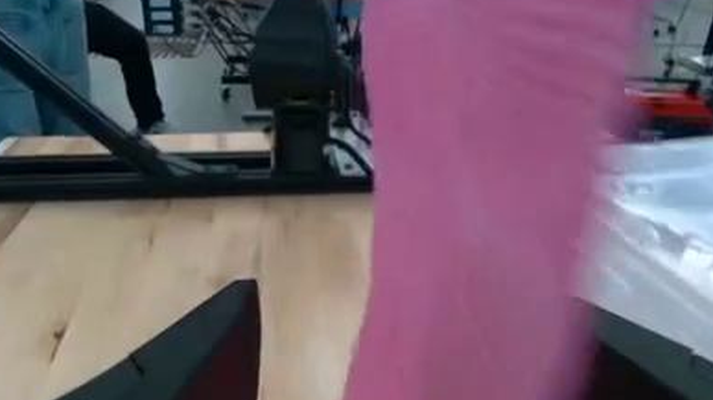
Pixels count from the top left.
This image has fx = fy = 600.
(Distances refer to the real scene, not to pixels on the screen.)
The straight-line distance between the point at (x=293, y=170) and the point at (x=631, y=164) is 14.7 inches.
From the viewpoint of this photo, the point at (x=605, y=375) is 3.0 inches away.
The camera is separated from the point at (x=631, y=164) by 10.7 inches.
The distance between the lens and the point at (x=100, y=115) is 21.6 inches.
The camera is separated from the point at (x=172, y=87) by 131.9 inches.
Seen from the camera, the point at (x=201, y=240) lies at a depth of 19.9 inches.
